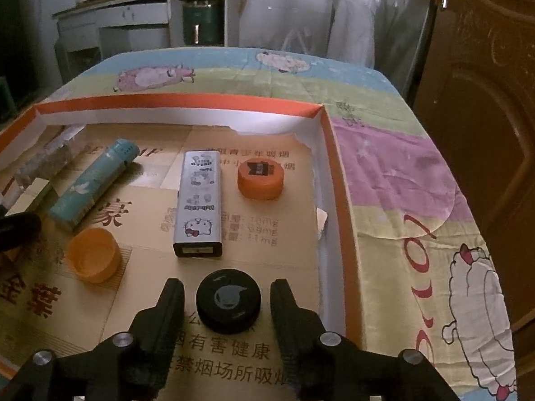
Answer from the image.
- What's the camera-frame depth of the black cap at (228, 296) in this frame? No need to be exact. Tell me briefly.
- Maybe 5 in.
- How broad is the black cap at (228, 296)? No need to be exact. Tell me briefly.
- Somewhere near 1 in.
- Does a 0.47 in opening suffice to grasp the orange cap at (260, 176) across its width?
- No.
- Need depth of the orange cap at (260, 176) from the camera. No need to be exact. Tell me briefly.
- Looks like 7 in.
